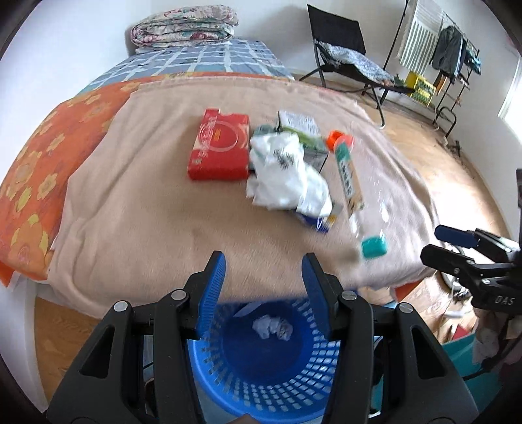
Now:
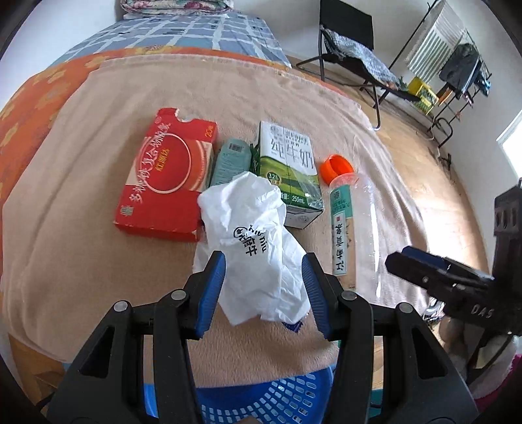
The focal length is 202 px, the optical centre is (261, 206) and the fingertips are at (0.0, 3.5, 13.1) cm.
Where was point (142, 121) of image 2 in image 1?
[193, 118]
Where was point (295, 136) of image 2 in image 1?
[303, 117]
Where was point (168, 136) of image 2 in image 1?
[217, 123]
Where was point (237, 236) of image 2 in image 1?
[275, 156]
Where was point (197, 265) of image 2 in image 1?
[249, 191]
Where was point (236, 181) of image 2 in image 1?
[270, 135]
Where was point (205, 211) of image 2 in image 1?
[255, 146]
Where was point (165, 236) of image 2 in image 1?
[225, 176]
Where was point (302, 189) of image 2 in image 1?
[312, 142]
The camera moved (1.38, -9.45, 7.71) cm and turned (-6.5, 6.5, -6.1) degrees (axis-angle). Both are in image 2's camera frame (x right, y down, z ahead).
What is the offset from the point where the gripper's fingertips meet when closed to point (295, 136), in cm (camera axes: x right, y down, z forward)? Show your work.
Match in image 1: (303, 117)
Lens distortion: too large to triangulate
Estimated depth ≈ 21.9 cm
Right of the camera ≈ 3.9 cm
Down from the camera ≈ -7.9 cm
Offset = (right, down, depth) − fingertips = (3.9, -7.9, 21.9) − (0.0, 3.5, 13.1) = (3.9, -11.4, 8.8) cm
If I closed now, would that point be between the fingertips? no
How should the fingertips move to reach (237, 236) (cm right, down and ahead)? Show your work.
Match in image 1: (275, 156)
Lens distortion: small
With the camera's turn undone = (275, 156) rotated by (6.5, -6.5, 6.1) degrees = (259, 132)
Disparity in y = 132 − 236 = -104 px
Pixels from centre = 132 − 206 = -74 px
Depth = (focal length × move down − pixels from centre × move ahead) / disparity = (202 × (-9.45) − (-74) × 7.71) / (-104) = (-1908.9 − (-570.54)) / (-104) = -1338.36 / (-104) = 12.9 cm
Right of the camera = (x − centre x) × depth / focal length = (237 − 261) × 12.9 / 202 = -1.5 cm
Down from the camera = (y − centre y) × depth / focal length = (236 − 206) × 12.9 / 202 = 1.9 cm
Offset = (right, down, depth) − fingertips = (-1.5, 1.9, 12.9) − (0.0, 3.5, 13.1) = (-1.5, -1.6, -0.2) cm
If I closed now, would that point be between the fingertips? maybe
